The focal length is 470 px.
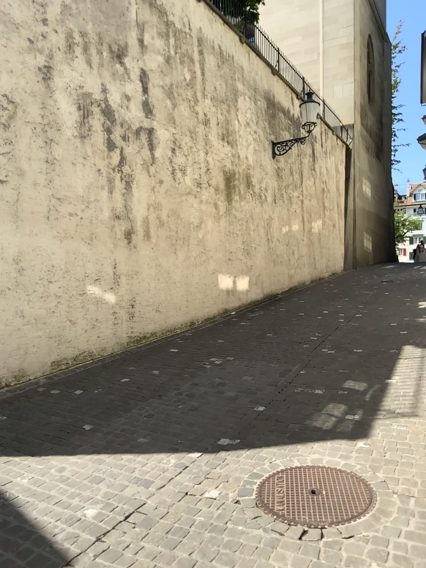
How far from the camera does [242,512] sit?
276 centimetres

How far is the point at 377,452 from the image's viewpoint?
347 cm

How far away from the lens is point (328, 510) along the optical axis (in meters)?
2.74

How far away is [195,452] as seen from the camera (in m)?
3.65

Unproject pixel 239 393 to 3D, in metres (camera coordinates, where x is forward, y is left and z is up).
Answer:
(4.83, -0.26, -1.13)

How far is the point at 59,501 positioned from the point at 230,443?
1385 millimetres

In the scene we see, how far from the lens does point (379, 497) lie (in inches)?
112

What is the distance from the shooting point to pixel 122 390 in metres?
4.91

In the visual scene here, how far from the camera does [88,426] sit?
4.09 meters

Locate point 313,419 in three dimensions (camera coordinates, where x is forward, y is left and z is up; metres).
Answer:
(4.11, -0.86, -1.19)

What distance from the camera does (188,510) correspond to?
9.23ft

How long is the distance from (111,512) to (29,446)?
47.2 inches

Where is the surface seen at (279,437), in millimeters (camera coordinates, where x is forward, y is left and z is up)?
(3840, -533, -1257)

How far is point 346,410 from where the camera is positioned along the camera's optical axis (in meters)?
4.22
